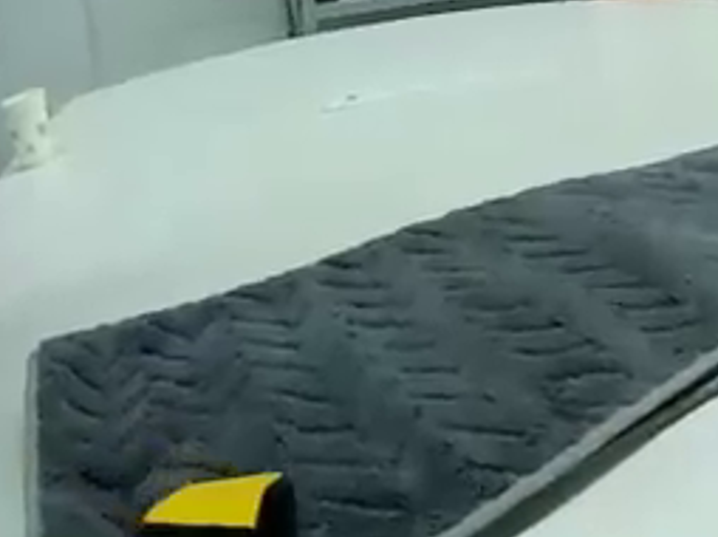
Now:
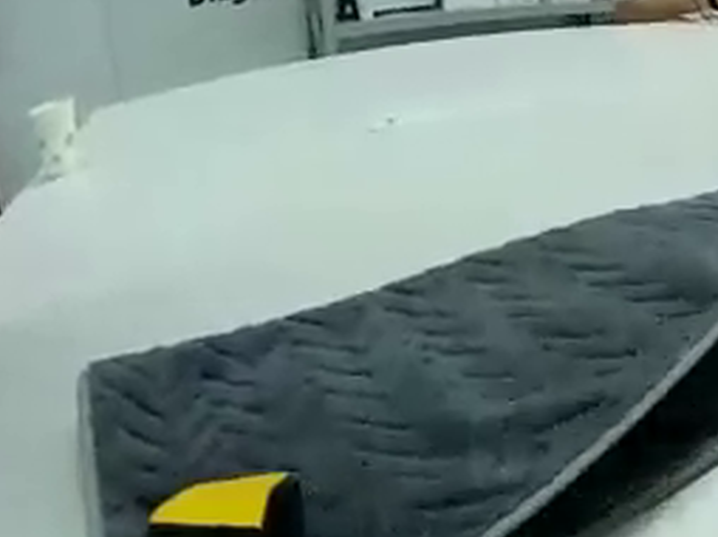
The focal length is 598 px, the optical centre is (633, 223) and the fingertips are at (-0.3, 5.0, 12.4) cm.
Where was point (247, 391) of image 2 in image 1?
[181, 365]
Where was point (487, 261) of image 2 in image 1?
[426, 232]
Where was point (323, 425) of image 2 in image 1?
[251, 397]
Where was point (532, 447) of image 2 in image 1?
[443, 421]
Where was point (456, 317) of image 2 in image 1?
[389, 289]
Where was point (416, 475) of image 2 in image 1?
[333, 448]
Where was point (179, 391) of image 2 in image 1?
[118, 365]
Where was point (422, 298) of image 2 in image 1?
[360, 270]
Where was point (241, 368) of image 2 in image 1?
[180, 343]
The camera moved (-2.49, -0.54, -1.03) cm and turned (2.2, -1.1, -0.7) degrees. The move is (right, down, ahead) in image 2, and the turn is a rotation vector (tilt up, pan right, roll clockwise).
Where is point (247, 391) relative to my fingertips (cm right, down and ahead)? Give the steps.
Match in image 1: (181, 365)
Lens distortion: too large to triangulate
Depth by eye: about 20.5 cm
Right of the camera: about -16.2 cm
Down from the camera: about 7.0 cm
Offset = (right, down, depth) - fingertips = (-16.2, 7.0, 20.5) - (-0.3, 5.0, 12.4) = (-15.9, 2.0, 8.1) cm
Between the fingers? no
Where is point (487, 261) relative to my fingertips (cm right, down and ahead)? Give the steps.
Match in image 1: (426, 232)
Lens distortion: too large to triangulate
Depth by eye: about 31.3 cm
Right of the camera: about -7.8 cm
Down from the camera: about 2.0 cm
Offset = (right, down, depth) - fingertips = (-7.8, 2.0, 31.3) - (-0.3, 5.0, 12.4) = (-7.5, -3.0, 18.9) cm
Between the fingers? no
